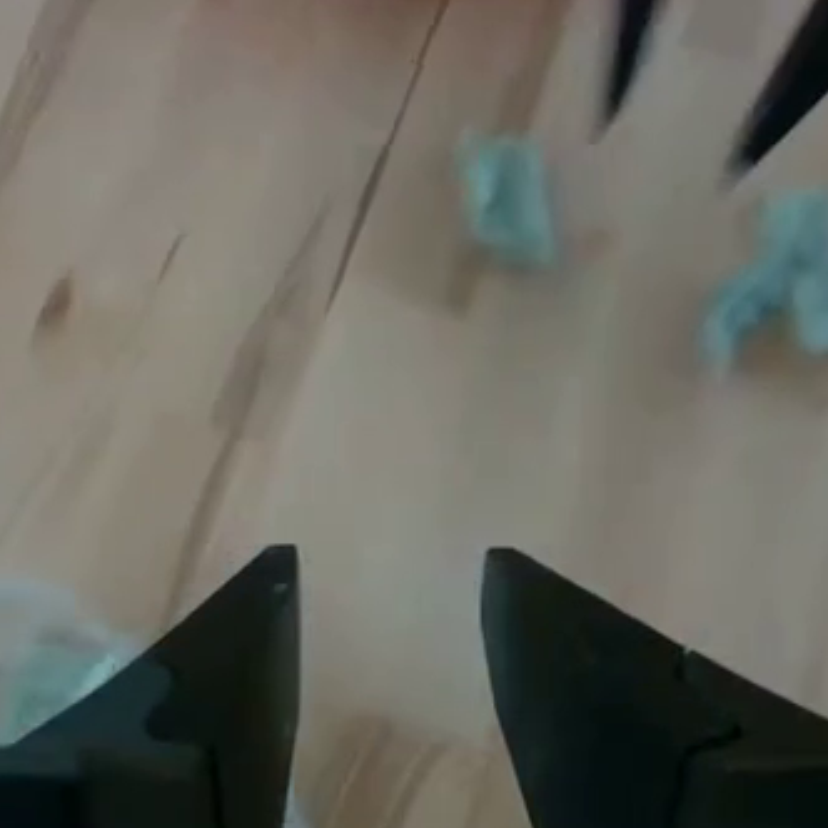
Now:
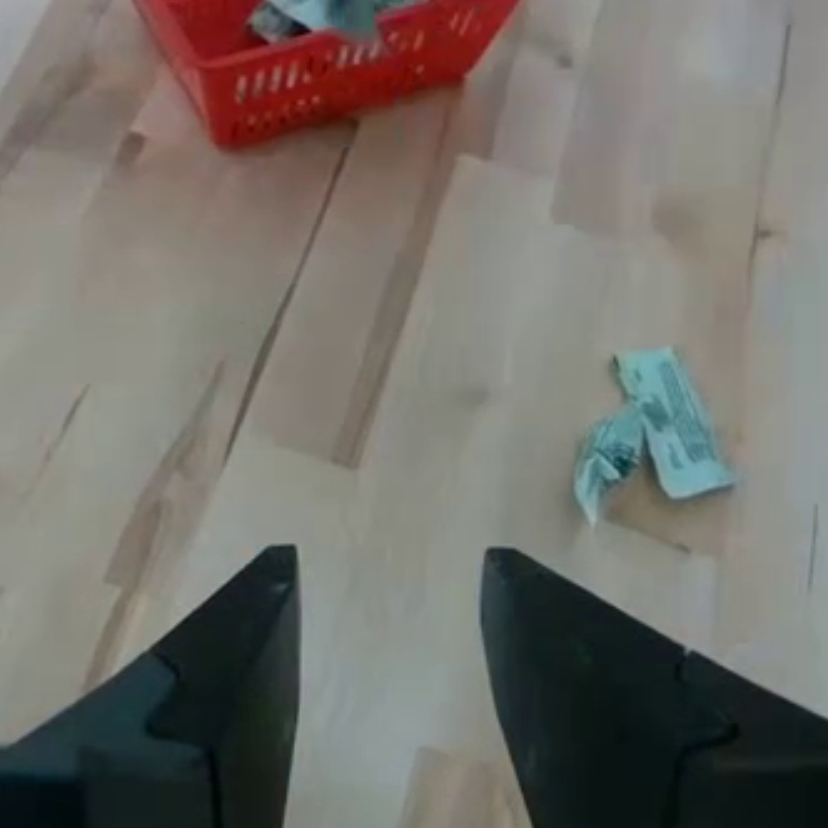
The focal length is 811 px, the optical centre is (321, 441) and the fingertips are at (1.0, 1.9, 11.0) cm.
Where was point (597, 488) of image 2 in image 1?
[728, 335]
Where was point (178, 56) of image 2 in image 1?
out of view
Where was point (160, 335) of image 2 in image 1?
[260, 173]
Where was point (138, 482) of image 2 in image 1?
[240, 327]
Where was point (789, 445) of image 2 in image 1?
out of view
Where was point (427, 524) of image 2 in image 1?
[541, 374]
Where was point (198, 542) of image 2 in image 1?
[303, 391]
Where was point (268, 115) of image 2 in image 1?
out of view
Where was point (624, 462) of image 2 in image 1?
[760, 309]
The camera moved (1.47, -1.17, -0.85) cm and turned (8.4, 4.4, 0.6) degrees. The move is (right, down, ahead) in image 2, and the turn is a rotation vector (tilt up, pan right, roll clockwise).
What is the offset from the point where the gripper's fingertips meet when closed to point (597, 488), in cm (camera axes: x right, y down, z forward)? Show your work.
In image 1: (728, 335)
Lens distortion: small
Without the rotation = (728, 335) rotated by (-8.4, -4.4, -0.6) degrees = (649, 452)
Shift in x = 649 - 597 = 52 px
Pixels from centre = 649 - 321 = 328 px
Depth = (focal length · move right - pixels from centre · move ahead) / shift = (811 · 1.47 - 328 · (-0.85)) / 52 = (1192.17 - (-278.8)) / 52 = 1470.97 / 52 = 28.3 cm
Right of the camera = (x - centre x) · depth / focal length = (597 - 321) · 28.3 / 811 = 9.6 cm
Down from the camera = (y - centre y) · depth / focal length = (488 - 441) · 28.3 / 811 = 1.6 cm
From the fingertips = (right, down, depth) - fingertips = (9.6, 1.6, 28.3) - (1.0, 1.9, 11.0) = (8.6, -0.3, 17.3) cm
Is that point where the fingertips would close? no
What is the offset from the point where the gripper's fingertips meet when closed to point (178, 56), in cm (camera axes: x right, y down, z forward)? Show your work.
In image 1: out of view, so can't triangulate
Depth by eye ≈ 28.8 cm
Right of the camera = (x - centre x) · depth / focal length = (178 - 321) · 28.8 / 811 = -5.1 cm
Down from the camera = (y - centre y) · depth / focal length = (56 - 441) · 28.8 / 811 = -13.7 cm
From the fingertips = (right, down, depth) - fingertips = (-5.1, -13.7, 28.8) - (1.0, 1.9, 11.0) = (-6.1, -15.6, 17.8) cm
Is that point where the fingertips would close? no
